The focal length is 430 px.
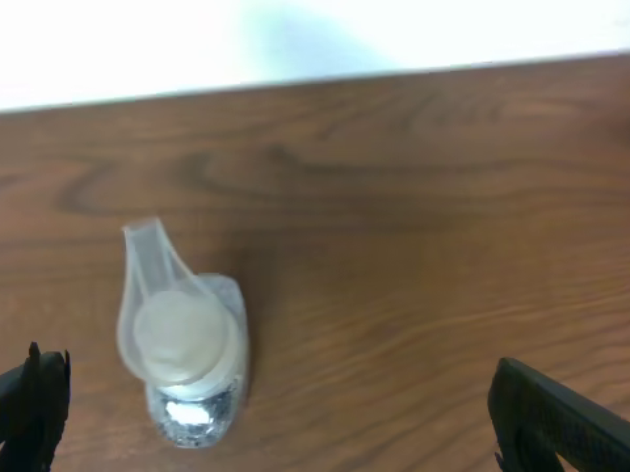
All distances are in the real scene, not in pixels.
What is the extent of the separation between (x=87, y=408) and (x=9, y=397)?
9.07 inches

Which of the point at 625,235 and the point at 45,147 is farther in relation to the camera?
the point at 625,235

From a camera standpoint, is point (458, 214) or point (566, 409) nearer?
point (566, 409)

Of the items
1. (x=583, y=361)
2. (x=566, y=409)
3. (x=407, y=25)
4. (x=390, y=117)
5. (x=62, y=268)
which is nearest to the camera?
(x=566, y=409)

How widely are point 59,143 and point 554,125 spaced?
17.01 inches

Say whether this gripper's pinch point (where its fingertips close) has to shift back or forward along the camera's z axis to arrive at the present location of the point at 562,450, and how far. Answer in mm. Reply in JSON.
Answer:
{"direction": "back", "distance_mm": 18}

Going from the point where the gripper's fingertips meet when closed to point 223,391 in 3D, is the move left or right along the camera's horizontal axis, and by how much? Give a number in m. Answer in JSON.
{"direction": "left", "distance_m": 0.030}

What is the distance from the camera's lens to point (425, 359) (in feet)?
1.00

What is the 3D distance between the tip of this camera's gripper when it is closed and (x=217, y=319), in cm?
5.4

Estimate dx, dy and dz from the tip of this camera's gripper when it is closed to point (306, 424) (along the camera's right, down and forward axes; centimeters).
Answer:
(0.2, 8.9, 18.5)

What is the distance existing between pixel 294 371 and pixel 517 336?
0.540 feet

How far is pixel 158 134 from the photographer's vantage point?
0.35 m

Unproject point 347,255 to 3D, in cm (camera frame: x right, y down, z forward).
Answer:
(2.4, 1.4, 32.8)

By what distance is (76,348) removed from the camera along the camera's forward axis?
0.28m

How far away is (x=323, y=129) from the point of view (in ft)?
1.21

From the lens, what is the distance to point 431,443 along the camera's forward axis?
286 mm

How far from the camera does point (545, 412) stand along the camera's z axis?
80 millimetres

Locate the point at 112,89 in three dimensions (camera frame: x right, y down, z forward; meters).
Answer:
(-0.171, -0.123, 0.343)

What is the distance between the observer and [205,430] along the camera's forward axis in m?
0.18

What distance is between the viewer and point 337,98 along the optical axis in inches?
15.10

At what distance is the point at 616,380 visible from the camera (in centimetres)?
31.8

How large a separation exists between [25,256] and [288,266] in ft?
0.64

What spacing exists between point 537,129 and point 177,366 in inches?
15.10

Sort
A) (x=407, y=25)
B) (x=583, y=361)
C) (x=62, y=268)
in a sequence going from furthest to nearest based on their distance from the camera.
(x=407, y=25) > (x=583, y=361) > (x=62, y=268)

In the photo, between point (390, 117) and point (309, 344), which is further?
point (390, 117)

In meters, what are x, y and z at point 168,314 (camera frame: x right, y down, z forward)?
(-0.049, 0.026, 0.138)

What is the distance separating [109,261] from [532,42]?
1.363ft
